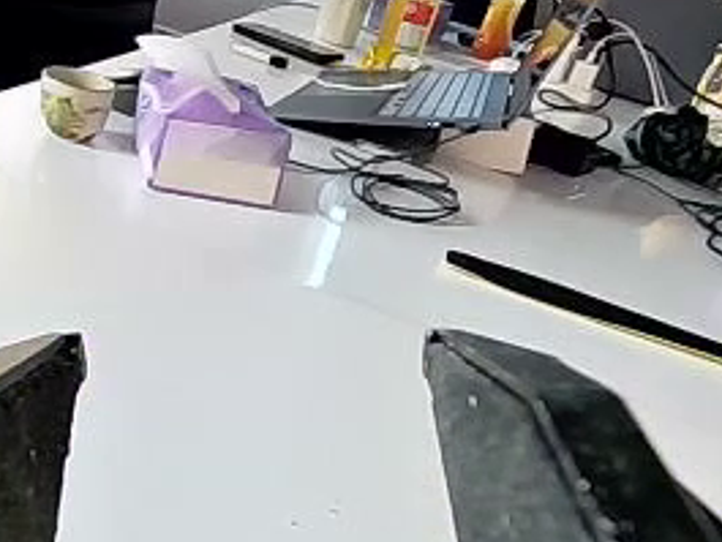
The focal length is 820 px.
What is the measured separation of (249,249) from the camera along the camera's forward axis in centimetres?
52.7

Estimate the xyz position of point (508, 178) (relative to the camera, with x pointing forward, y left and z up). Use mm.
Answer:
(889, -147, 94)

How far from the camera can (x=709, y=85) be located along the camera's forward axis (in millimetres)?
1305

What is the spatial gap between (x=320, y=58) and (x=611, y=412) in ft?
3.444

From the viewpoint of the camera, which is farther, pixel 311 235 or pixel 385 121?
pixel 385 121

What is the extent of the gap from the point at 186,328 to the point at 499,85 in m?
0.564

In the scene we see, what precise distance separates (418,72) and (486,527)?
927 mm

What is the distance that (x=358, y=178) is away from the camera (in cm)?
72.9

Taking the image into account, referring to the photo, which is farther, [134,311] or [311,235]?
[311,235]

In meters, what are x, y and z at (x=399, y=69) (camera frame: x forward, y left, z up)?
(1.020, -0.043, 0.241)

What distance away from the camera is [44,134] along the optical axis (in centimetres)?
59.0

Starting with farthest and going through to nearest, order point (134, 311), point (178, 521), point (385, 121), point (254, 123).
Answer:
point (385, 121), point (254, 123), point (134, 311), point (178, 521)

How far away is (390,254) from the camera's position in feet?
1.956

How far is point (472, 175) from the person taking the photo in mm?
861

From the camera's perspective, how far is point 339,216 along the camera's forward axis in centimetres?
63.3

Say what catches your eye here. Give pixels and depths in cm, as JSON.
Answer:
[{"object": "purple tissue box", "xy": [211, 140], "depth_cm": 56.3}]

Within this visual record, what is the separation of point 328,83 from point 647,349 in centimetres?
49.7

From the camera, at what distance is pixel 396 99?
0.871 m
